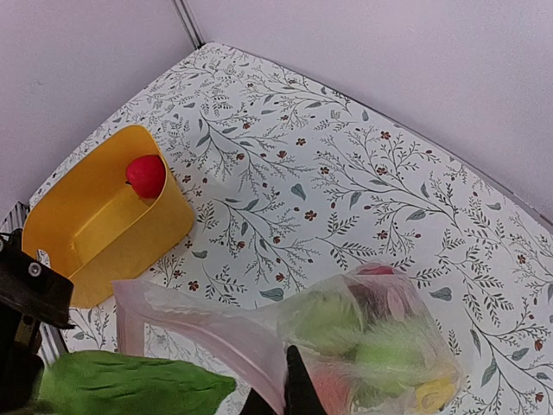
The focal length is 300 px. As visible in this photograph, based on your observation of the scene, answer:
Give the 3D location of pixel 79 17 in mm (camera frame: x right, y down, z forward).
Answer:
(-491, -465, 513)

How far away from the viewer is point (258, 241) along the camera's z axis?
423 mm

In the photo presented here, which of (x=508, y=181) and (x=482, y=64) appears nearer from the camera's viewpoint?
(x=482, y=64)

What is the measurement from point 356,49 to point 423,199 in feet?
0.886

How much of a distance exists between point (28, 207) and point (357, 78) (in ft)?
3.024

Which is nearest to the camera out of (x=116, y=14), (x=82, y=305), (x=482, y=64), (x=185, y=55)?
(x=482, y=64)

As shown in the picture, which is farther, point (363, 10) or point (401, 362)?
point (363, 10)

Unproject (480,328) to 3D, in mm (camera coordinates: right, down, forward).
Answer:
(263, 159, 294)

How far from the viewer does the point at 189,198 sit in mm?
489

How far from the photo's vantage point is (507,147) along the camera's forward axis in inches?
13.26

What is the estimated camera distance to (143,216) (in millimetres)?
344

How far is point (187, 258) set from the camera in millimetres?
435

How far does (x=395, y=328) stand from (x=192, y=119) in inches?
21.18

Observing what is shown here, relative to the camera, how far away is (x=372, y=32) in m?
0.386

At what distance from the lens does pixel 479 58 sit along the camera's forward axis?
28.3 centimetres

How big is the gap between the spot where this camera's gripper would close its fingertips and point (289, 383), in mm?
25

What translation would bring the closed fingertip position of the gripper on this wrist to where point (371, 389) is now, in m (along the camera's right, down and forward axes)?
(0.098, 0.142, 0.165)

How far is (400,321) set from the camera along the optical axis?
0.310 m

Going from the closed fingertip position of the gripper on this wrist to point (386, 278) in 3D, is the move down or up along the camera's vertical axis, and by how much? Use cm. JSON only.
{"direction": "down", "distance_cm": 4.0}

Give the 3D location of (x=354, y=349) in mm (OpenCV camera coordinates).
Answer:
(83, 155, 283)

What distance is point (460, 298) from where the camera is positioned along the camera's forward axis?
0.321 metres

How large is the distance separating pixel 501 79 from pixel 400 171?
21.0cm

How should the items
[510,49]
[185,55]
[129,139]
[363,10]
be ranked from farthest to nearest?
[185,55]
[129,139]
[363,10]
[510,49]

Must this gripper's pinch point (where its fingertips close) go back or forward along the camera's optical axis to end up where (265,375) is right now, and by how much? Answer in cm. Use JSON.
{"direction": "back", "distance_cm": 2.1}

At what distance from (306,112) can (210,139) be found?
19.0cm

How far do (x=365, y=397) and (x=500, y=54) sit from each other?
0.424 meters
